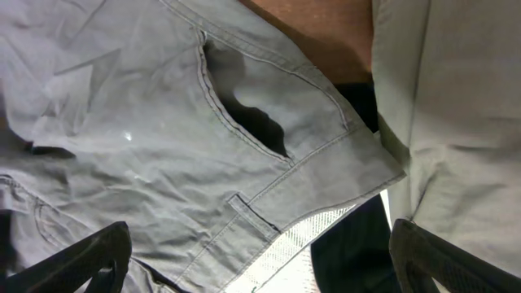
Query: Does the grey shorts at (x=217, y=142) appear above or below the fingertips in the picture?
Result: above
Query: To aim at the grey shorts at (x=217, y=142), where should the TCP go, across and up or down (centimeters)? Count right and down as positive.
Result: (-2.7, 0.0)
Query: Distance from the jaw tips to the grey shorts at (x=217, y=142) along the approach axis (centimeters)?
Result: 8.7
